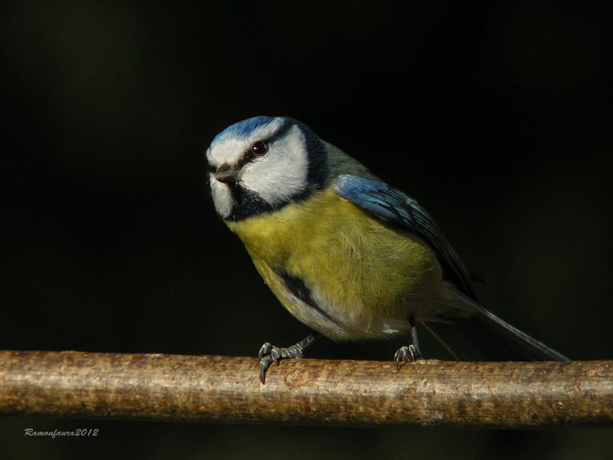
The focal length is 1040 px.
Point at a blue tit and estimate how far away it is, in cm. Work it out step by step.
Pixel: (347, 248)
Opposite edges: (209, 147), (565, 359)
Size in pixels = √((565 − 209)² + (359 − 147)²) = 414 px
Actual size ≈ 9.8 cm
Distance from the camera = focal length × actual size / size in pixels = 1040 × 9.8 / 414 = 24.6 cm
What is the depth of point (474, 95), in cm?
33.5
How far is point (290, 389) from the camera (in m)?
0.224
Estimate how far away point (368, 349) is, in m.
0.323
